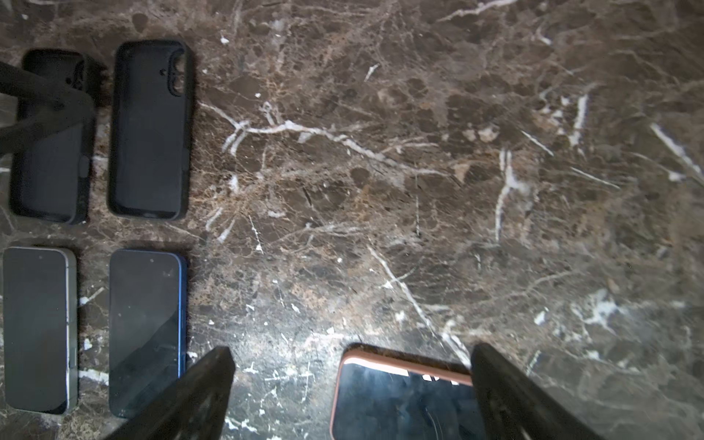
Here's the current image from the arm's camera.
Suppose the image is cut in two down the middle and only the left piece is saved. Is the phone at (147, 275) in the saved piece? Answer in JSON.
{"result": "yes"}
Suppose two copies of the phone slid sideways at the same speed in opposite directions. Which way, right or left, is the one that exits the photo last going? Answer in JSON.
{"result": "right"}
